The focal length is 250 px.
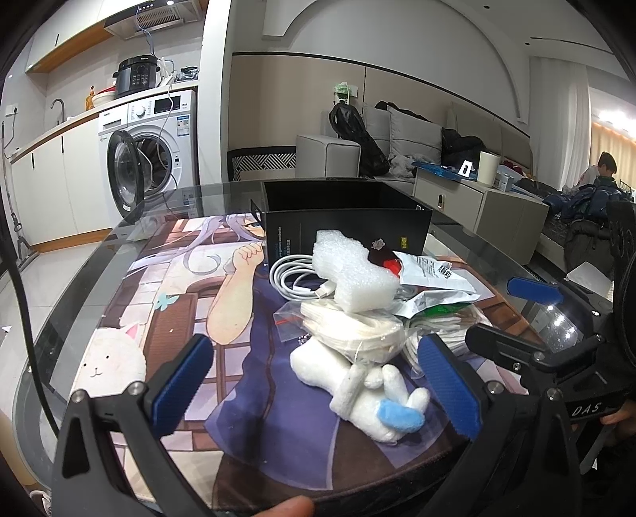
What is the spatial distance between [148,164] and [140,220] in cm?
88.1

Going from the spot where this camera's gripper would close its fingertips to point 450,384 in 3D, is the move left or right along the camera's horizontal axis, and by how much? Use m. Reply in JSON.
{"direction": "right", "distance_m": 0.050}

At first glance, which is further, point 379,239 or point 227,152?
point 227,152

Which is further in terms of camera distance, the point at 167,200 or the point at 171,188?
the point at 171,188

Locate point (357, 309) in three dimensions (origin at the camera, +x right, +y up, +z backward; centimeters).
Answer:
(2.6, -2.9, -15.1)

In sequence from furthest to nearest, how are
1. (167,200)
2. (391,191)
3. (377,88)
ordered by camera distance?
(377,88)
(167,200)
(391,191)

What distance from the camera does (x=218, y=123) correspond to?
1057mm

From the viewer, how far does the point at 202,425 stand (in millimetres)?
111

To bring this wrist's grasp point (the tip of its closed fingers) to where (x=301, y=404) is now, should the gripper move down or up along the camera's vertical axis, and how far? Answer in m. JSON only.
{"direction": "down", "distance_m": 0.052}

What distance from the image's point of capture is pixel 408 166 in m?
1.244

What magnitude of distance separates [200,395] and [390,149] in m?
1.732

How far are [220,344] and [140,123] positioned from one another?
135.1cm

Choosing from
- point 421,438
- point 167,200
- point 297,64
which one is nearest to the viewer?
point 421,438

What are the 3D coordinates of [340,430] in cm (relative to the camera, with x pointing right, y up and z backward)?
(1.4, -9.8, -11.9)

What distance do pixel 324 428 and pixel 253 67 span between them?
1.979 meters

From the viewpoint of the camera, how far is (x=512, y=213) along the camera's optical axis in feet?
2.512

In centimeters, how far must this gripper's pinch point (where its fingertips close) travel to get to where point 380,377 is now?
4.5

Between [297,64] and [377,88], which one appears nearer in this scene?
[297,64]

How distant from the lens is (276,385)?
0.144 meters

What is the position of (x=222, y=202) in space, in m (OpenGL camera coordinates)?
(-0.189, 0.124, -0.455)

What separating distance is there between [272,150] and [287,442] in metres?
1.861

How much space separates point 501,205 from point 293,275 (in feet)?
2.982

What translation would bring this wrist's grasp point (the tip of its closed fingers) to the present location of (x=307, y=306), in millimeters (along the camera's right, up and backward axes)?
(-6, 6, -34)

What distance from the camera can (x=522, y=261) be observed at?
99.1 cm

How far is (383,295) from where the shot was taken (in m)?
0.154

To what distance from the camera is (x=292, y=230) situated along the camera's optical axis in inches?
8.42

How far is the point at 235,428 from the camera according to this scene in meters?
0.114
